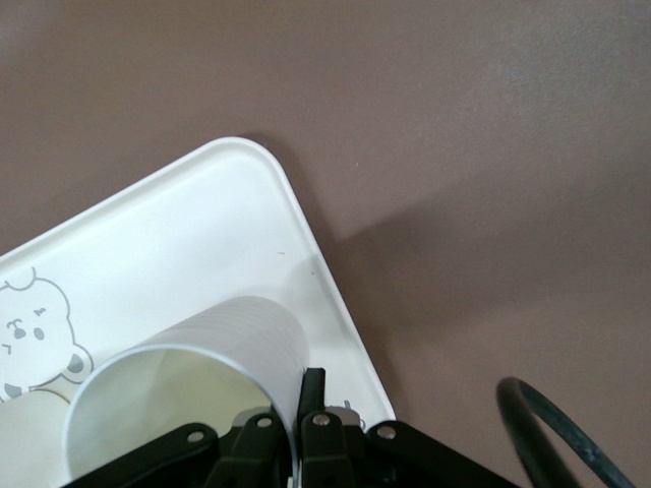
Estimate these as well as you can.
Q: how much behind the cup wall located at x=202, y=342 is the tray located at x=182, y=233
(Unit: inches)
A: 5.1
Q: What distance separates the spot at x=203, y=357 from the spot at x=292, y=464 in inches?
A: 3.3
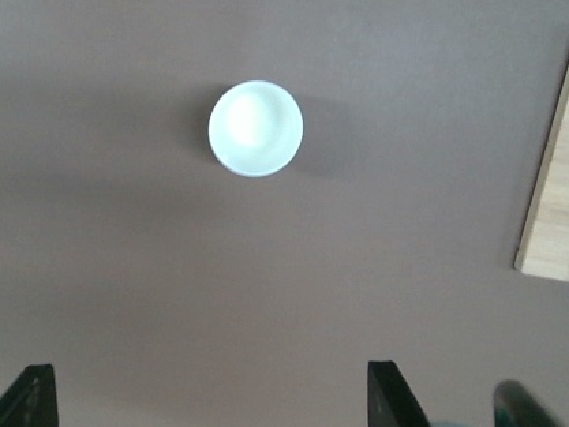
Q: What distance separates the spot at x=67, y=220 from the spot at x=360, y=298 in inches?
A: 12.2
